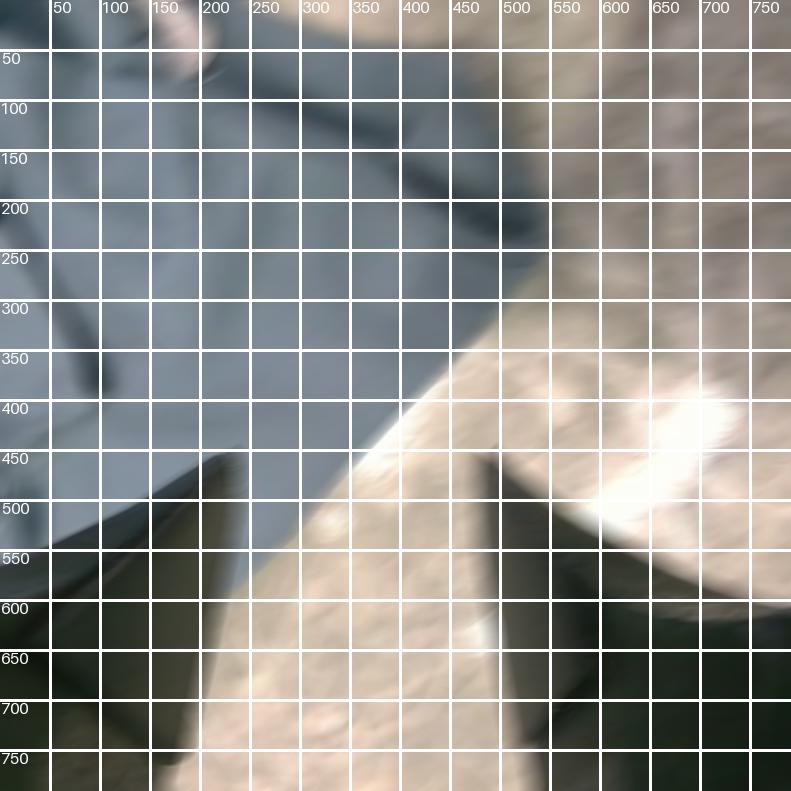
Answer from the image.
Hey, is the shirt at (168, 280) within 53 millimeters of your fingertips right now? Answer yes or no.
No.
